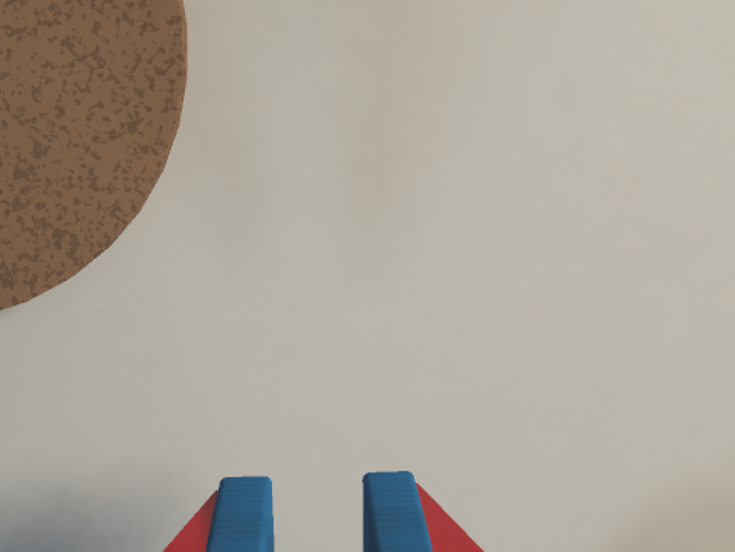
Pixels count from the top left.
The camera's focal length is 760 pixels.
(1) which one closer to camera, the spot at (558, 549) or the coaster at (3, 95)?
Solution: The coaster at (3, 95) is closer to the camera.
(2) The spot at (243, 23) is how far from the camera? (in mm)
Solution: That's 121 mm.
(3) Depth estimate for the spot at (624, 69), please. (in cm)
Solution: Around 12 cm.
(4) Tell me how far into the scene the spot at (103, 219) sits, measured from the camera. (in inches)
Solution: Depth: 5 in.
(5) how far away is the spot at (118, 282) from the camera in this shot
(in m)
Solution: Depth: 0.13 m.
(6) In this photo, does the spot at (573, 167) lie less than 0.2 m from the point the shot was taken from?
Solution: yes
